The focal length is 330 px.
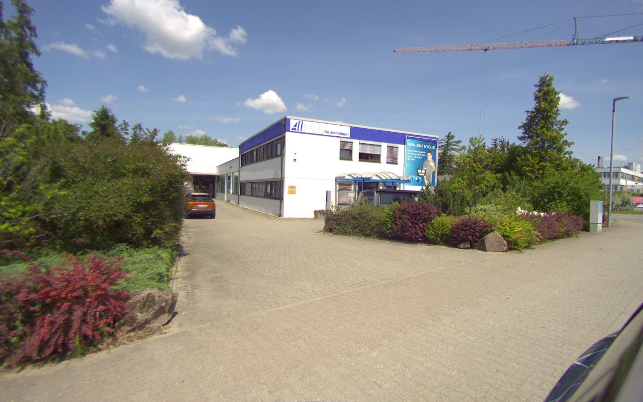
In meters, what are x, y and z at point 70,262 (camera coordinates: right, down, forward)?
(-3.65, 0.93, 4.91)

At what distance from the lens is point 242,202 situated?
111ft

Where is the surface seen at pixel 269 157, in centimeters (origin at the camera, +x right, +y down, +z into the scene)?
(-356, -282, 2481)

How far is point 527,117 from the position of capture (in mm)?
21346

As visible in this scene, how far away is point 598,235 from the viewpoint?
12.8 meters

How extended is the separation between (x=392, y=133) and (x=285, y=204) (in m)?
9.84

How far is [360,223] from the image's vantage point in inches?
489

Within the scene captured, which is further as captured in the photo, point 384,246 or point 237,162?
point 237,162

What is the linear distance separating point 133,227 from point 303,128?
16.9 m

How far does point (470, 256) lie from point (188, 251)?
6.96m

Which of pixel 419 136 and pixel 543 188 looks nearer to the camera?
pixel 543 188

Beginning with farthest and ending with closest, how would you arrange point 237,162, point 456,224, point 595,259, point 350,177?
point 237,162
point 350,177
point 456,224
point 595,259

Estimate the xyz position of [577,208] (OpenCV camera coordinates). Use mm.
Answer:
(12460, 533, 15909)

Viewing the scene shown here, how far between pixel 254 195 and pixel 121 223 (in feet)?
79.1

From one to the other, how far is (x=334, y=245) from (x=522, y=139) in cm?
1831

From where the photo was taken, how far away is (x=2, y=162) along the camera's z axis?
455cm

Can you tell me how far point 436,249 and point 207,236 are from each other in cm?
752

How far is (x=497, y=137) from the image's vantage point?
956 inches

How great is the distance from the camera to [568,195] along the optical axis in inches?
616

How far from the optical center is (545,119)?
20.1 metres

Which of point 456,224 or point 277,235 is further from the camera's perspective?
point 277,235

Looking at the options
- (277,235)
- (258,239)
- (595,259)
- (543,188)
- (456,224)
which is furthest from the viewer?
(543,188)

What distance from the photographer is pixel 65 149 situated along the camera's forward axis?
5579 millimetres
